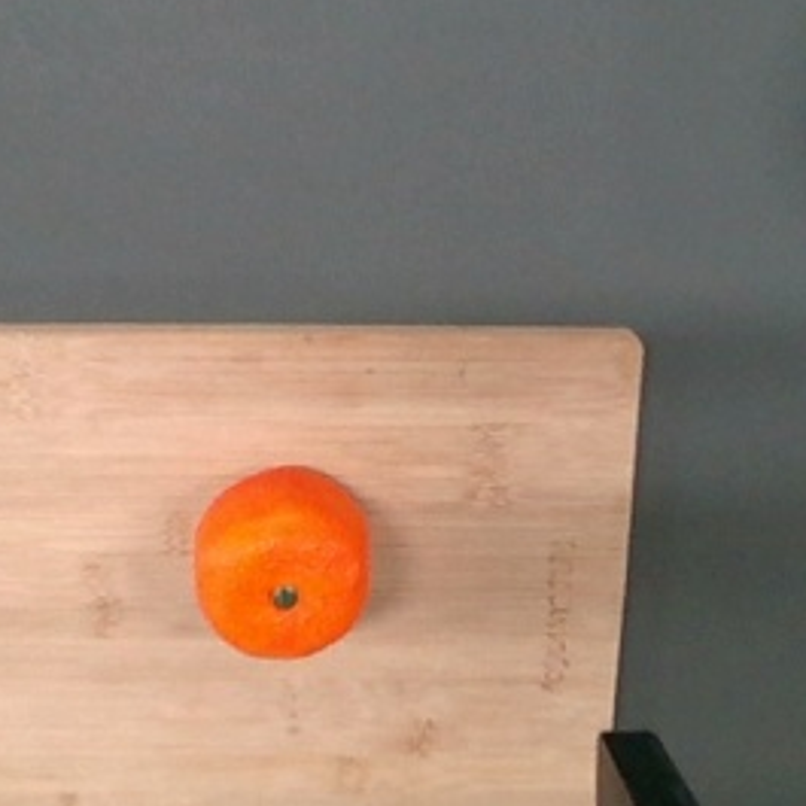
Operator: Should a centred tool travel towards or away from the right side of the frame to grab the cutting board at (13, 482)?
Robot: away from
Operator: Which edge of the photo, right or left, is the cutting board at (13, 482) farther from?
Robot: right
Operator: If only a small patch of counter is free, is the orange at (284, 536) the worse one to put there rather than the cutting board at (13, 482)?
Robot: no
